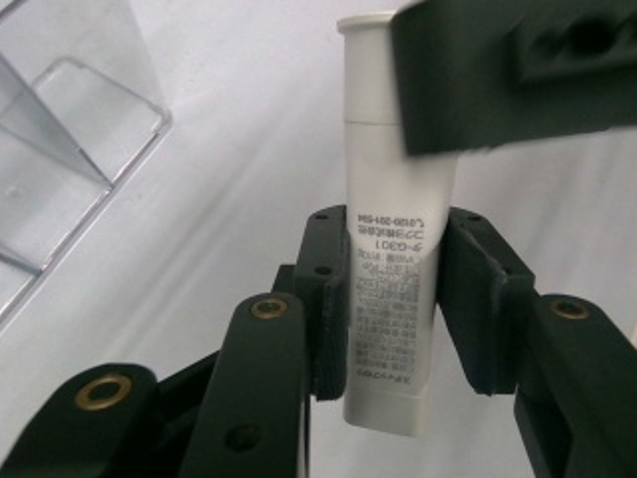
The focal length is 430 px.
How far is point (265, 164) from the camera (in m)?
0.194
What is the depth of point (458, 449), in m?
0.174
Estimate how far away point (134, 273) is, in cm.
16.9
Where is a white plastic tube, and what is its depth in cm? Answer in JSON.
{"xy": [397, 184], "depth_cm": 8.6}
